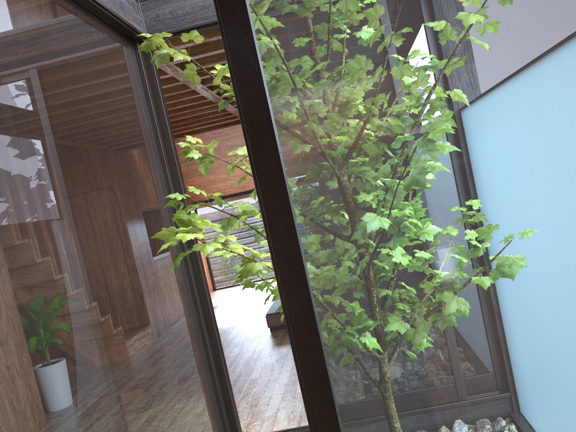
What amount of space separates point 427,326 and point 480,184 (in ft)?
0.83

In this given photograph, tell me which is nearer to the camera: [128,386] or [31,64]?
[31,64]

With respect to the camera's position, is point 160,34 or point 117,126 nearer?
point 160,34

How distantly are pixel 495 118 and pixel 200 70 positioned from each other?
11.6 ft

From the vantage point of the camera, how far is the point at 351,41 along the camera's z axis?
91 cm

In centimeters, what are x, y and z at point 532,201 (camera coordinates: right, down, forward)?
(40, -2, 89)

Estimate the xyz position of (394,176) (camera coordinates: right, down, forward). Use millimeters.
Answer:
(176, -65, 915)

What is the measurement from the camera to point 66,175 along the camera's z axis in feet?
6.45

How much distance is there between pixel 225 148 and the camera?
27.4ft

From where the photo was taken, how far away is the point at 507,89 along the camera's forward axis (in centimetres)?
89

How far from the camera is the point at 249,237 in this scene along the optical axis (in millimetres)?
9501

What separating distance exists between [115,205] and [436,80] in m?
1.71

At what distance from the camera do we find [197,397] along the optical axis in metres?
2.77

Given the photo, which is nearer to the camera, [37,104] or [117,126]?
[37,104]

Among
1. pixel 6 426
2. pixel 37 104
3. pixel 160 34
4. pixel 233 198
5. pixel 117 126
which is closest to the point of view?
pixel 6 426

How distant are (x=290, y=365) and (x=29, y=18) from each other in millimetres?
3149

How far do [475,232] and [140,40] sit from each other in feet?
8.31

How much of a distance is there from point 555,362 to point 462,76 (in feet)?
1.63

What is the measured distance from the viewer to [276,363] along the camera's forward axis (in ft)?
14.6

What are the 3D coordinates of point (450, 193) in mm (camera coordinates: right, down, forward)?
(268, -37, 906)

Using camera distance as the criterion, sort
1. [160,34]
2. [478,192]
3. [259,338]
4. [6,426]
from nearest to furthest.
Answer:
[478,192] < [6,426] < [160,34] < [259,338]

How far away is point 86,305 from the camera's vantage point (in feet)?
6.25

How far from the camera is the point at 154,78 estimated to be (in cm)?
303
